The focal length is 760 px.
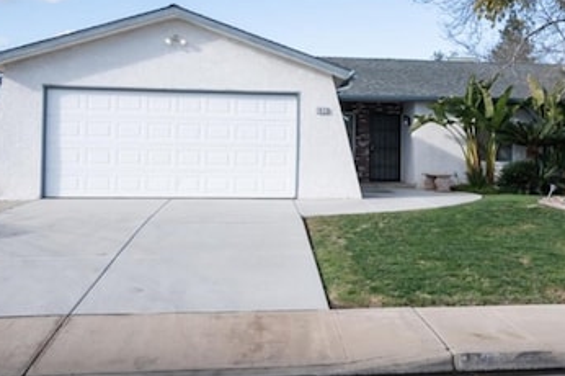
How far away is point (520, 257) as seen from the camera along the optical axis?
9618 millimetres

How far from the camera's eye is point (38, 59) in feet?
51.8

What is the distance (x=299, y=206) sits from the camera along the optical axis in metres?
14.7

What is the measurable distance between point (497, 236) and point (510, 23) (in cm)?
457

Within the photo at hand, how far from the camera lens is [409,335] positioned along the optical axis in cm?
664

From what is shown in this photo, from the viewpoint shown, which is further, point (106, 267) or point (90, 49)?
point (90, 49)

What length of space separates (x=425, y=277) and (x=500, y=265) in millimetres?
1147

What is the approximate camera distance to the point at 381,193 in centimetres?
1798

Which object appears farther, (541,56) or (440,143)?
(440,143)

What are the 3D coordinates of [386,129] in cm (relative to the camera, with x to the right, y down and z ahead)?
(312, -174, 2248)

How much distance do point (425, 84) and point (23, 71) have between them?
11.3 meters

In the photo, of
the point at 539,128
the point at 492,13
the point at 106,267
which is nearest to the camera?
the point at 106,267

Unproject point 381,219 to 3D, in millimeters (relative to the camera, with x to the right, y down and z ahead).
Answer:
(1645, 530, 12511)

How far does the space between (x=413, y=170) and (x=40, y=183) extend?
32.3 feet

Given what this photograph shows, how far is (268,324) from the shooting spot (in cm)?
711

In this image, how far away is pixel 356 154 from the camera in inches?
880

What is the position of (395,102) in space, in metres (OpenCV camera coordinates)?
(3.30, -2.49, 21.72)

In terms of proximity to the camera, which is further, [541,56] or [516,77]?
[516,77]

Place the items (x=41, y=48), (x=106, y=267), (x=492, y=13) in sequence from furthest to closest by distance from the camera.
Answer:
1. (x=41, y=48)
2. (x=492, y=13)
3. (x=106, y=267)

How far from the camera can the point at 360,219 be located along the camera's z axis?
12.6 m

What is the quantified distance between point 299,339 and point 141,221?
6377mm

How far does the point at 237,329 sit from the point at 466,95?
13.6 meters

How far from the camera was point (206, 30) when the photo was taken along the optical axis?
52.6 feet
